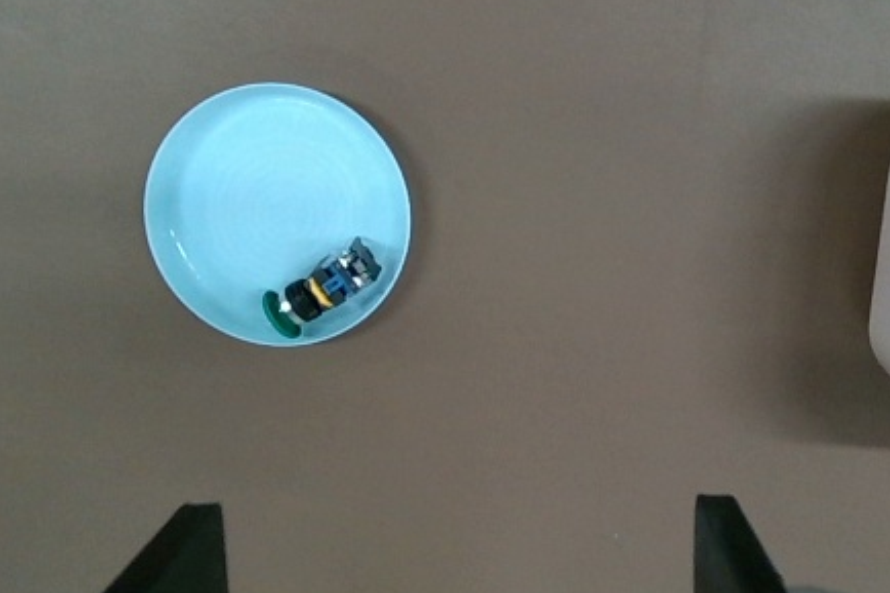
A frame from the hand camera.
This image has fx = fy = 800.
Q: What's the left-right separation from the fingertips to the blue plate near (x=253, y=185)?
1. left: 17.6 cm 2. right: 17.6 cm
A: 1.
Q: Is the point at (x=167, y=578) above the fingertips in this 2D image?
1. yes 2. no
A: 2.
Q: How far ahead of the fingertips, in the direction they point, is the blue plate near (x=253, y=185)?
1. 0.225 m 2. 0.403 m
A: 2.
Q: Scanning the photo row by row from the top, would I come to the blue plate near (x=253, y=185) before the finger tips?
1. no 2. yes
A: 2.
